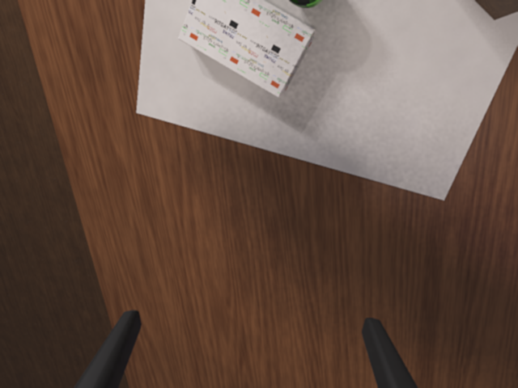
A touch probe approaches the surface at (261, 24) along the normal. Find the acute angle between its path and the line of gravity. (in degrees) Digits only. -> 0
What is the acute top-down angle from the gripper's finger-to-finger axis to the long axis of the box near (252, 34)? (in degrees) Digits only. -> 26
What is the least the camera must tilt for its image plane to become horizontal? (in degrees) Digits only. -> 24
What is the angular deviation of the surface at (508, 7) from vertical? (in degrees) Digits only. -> 0
